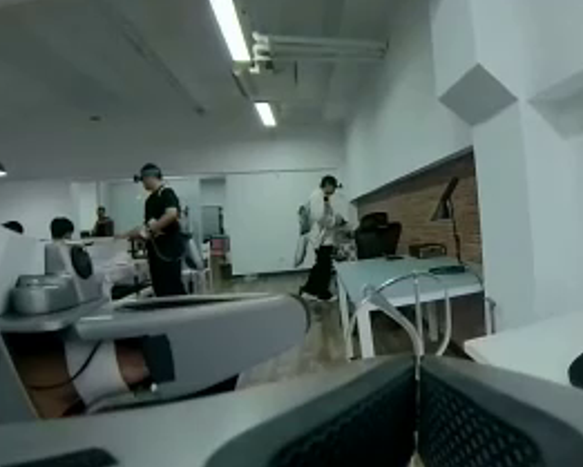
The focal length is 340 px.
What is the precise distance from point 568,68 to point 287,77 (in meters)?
4.10

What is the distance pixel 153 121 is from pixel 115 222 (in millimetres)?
1866

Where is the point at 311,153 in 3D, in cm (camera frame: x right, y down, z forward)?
(29.7, -134.2, 570.4)

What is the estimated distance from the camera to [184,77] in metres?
5.07

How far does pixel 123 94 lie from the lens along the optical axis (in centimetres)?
572.9

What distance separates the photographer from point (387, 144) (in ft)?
10.56

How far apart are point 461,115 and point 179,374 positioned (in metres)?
1.51

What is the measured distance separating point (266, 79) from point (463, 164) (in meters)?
3.36

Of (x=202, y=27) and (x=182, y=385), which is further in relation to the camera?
(x=202, y=27)

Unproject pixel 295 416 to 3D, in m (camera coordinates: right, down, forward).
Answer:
(-0.001, 0.043, 0.078)

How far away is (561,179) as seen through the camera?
3.026 ft

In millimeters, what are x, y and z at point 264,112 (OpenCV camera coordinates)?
(-477, -1827, 5226)

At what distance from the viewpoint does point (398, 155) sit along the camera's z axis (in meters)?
2.84

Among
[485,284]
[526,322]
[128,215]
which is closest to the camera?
[526,322]

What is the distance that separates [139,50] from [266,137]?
7.858 ft

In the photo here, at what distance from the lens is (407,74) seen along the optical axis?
242.0 cm

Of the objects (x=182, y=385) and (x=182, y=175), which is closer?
(x=182, y=385)

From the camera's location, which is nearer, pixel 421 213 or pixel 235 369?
pixel 235 369

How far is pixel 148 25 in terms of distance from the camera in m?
3.65

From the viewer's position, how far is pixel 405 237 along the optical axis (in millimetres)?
3331

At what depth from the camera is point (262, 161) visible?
578.9cm

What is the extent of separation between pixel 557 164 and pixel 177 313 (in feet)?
4.16

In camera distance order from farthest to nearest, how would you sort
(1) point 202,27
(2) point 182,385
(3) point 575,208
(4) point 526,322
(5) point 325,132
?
1. (5) point 325,132
2. (1) point 202,27
3. (4) point 526,322
4. (3) point 575,208
5. (2) point 182,385
